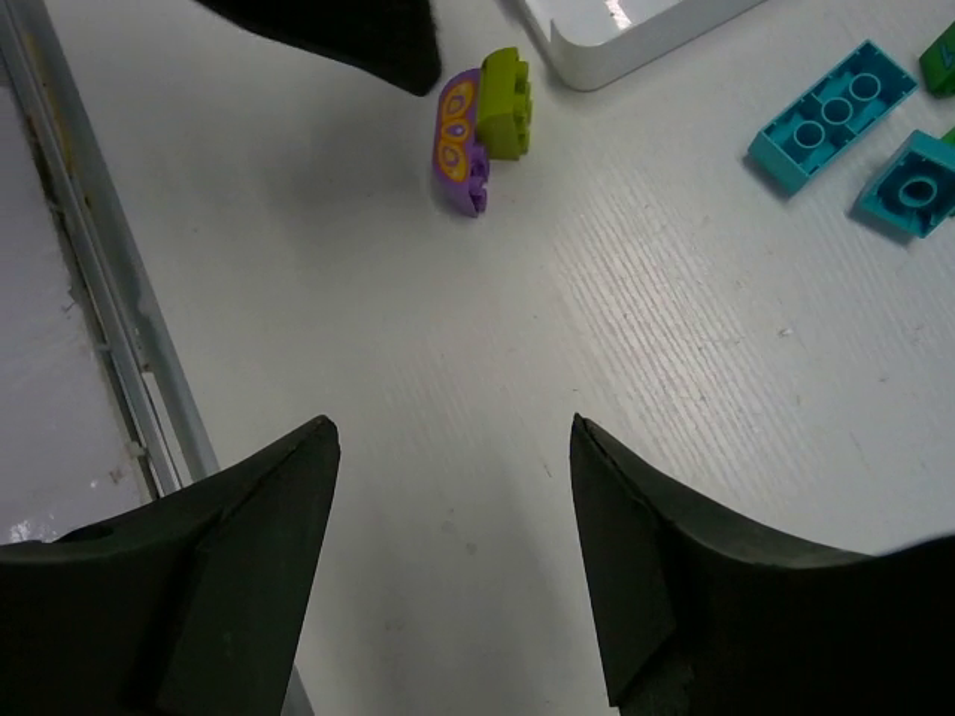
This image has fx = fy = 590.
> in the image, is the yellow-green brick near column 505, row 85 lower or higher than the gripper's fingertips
Higher.
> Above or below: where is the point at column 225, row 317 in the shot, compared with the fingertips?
Above.
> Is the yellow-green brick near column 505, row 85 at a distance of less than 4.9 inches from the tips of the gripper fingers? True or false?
False.
